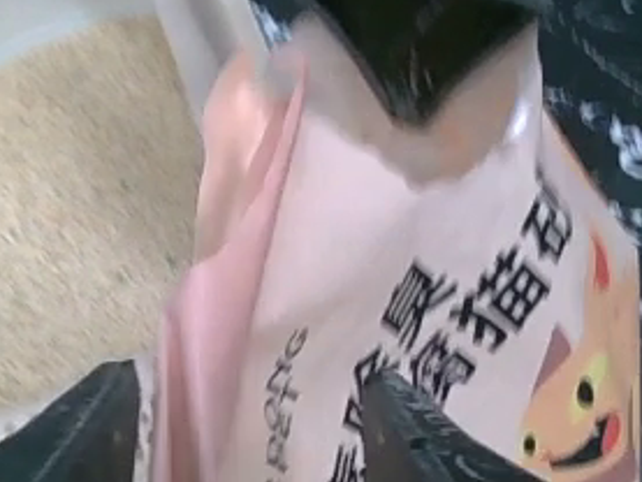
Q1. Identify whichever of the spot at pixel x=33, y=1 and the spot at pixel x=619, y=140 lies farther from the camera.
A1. the spot at pixel x=33, y=1

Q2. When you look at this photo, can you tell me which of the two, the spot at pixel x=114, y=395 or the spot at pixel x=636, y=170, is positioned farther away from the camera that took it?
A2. the spot at pixel x=636, y=170

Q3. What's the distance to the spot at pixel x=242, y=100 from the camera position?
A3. approximately 20.4 cm

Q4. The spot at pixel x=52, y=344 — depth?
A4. approximately 48.2 cm

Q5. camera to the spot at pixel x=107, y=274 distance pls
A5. approximately 49.3 cm

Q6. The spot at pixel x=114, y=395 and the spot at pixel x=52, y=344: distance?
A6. approximately 37.5 cm

